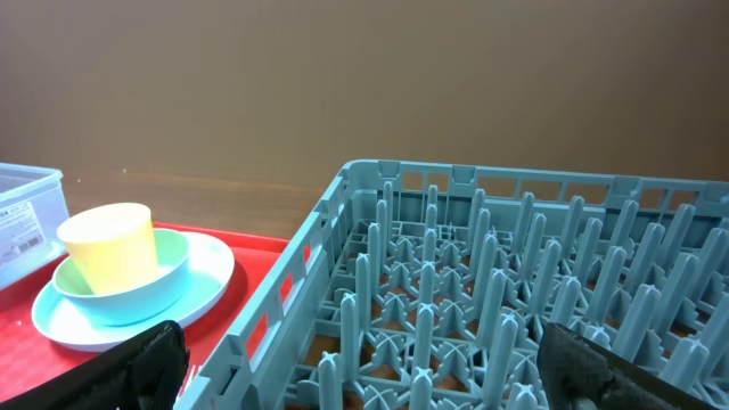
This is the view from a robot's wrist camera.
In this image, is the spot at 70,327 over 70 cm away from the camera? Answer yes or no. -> no
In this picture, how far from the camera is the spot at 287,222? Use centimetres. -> 54.0
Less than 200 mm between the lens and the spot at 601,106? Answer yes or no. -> no
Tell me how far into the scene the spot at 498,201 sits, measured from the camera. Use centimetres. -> 47.2
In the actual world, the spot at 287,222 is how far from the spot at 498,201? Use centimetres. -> 29.2
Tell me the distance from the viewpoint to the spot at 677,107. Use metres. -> 0.504
